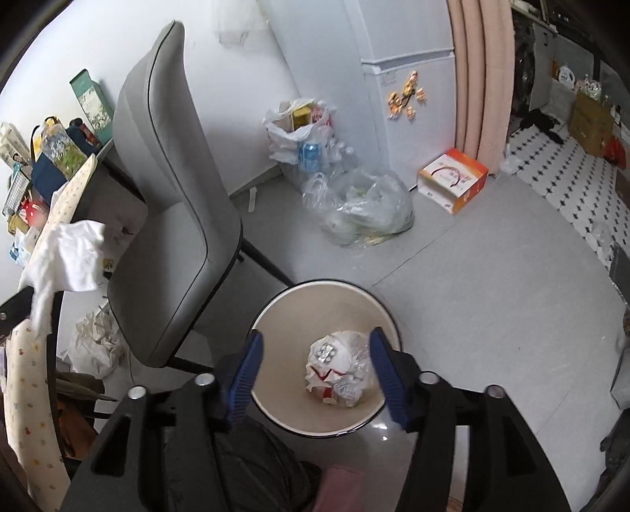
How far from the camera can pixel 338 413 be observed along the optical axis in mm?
435

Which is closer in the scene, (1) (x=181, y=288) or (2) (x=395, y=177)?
(1) (x=181, y=288)

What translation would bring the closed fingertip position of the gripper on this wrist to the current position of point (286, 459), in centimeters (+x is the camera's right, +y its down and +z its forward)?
(-4.6, 25.4, 15.9)

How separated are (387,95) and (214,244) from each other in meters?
0.631

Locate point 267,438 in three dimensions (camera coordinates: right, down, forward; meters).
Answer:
(-0.072, 0.256, 0.299)

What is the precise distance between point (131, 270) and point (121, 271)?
0.226 ft

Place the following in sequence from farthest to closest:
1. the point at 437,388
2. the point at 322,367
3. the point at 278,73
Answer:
the point at 278,73, the point at 322,367, the point at 437,388

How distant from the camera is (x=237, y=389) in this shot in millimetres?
75

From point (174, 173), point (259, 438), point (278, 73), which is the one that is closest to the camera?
point (259, 438)

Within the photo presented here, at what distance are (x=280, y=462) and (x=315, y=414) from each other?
0.147 metres

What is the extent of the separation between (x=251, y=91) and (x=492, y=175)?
1.182 metres

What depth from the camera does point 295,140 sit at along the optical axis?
749 millimetres

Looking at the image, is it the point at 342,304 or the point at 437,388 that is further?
the point at 342,304

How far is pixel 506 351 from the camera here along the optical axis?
1.826ft

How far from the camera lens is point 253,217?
3.741ft

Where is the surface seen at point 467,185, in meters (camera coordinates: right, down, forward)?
(0.590, -0.328, 0.759)

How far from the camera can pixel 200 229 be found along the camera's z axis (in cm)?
43.1

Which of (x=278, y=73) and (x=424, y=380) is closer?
(x=424, y=380)

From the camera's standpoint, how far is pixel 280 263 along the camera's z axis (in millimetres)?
958

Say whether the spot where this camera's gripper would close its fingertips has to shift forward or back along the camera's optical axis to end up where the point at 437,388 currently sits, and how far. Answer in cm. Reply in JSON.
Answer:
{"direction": "back", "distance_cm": 6.4}

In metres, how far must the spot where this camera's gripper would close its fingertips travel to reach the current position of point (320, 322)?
0.380

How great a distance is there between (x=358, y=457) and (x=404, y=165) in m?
1.011

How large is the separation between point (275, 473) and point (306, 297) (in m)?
0.293

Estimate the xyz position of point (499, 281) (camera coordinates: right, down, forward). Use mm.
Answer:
(644, 38, 667)

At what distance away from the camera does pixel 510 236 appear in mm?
720

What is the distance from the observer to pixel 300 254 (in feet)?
3.127

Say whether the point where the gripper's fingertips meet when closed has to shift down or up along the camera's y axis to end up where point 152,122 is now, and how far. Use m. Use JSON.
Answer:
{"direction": "up", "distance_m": 0.258}
